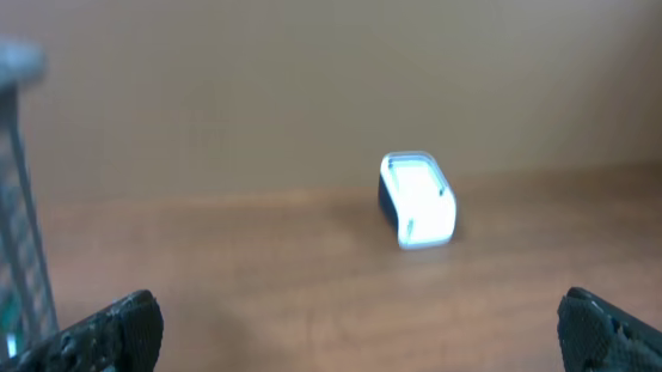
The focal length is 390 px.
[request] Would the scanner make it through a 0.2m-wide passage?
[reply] Yes.
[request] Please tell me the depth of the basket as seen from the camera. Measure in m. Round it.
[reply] 0.25
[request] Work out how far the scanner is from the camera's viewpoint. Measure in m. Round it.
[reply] 0.55
